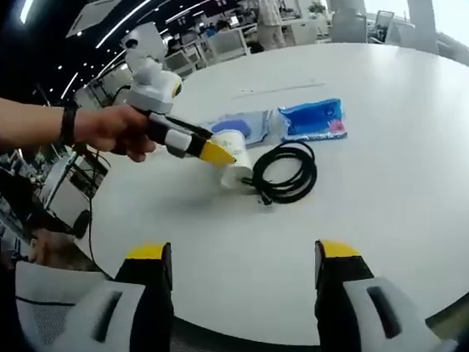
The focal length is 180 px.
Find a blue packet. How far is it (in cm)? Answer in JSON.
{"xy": [311, 122], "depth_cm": 31.8}
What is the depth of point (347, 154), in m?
0.260
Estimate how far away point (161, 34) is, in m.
3.644
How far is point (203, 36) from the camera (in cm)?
287.5
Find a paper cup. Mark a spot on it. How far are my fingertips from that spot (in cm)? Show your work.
Where the fingertips would meet: at (256, 241), depth ≈ 12.8 cm
Paper cup: at (228, 139), depth ≈ 28.9 cm
Forward = object depth - fingertip depth = 28.9 - 12.8 = 16.1 cm
Right of the fingertips ≈ -3.3 cm
Down from the fingertips ≈ -10.3 cm
Straight-line distance = √(forward² + right² + down²) = √(16.1² + (-3.3)² + (-10.3)²) = 19.4 cm
